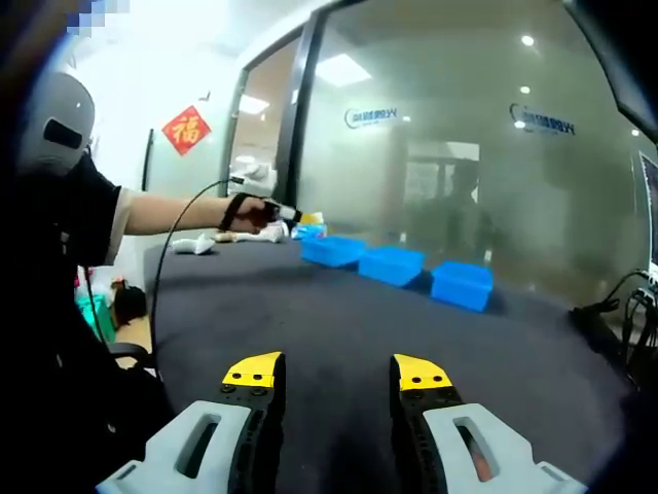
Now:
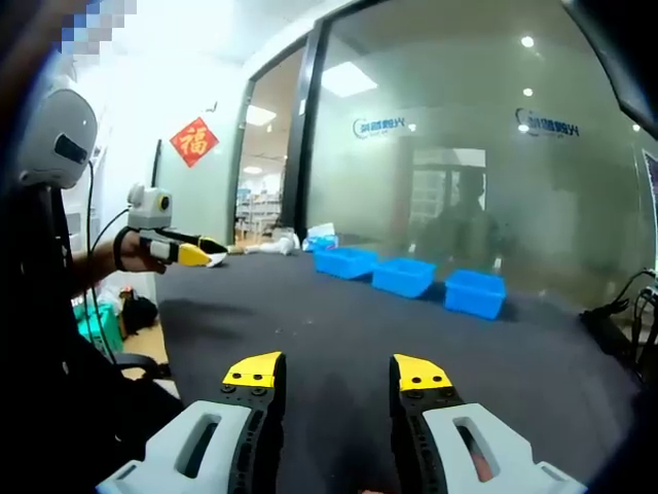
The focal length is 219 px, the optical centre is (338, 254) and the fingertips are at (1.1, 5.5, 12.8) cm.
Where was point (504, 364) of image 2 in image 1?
[491, 358]
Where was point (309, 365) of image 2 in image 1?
[303, 359]
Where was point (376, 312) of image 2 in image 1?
[363, 301]
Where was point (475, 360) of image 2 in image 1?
[462, 353]
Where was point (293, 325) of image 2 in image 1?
[281, 314]
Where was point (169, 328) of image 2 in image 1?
[157, 318]
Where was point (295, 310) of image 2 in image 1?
[282, 298]
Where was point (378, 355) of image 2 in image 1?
[371, 348]
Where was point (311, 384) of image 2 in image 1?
[305, 379]
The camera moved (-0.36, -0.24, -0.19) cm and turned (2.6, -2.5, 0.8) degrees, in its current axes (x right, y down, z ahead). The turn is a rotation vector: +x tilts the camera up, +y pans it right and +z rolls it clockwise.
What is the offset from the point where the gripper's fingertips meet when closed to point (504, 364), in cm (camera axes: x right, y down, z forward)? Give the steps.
In image 1: (491, 358)
Lens distortion: too large to triangulate
Depth by eye ≈ 18.5 cm
Right of the camera ≈ 20.4 cm
Down from the camera ≈ 13.6 cm
From the fingertips = (right, down, depth) − fingertips = (20.4, 13.6, 18.5) − (1.1, 5.5, 12.8) = (19.3, 8.1, 5.7) cm
Is that point where the fingertips would close? no
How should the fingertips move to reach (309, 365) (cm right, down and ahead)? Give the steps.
In image 1: (303, 359)
Lens distortion: small
Without the rotation = (303, 359) rotated by (-2.6, 2.5, -0.8) degrees = (314, 371)
Disparity in y = 371 − 365 = 6 px, too small to triangulate
Depth by eye ≈ 20.5 cm
Right of the camera ≈ -3.0 cm
Down from the camera ≈ 11.6 cm
From the fingertips = (right, down, depth) − fingertips = (-3.0, 11.6, 20.5) − (1.1, 5.5, 12.8) = (-4.1, 6.1, 7.7) cm
Is that point where the fingertips would close? no
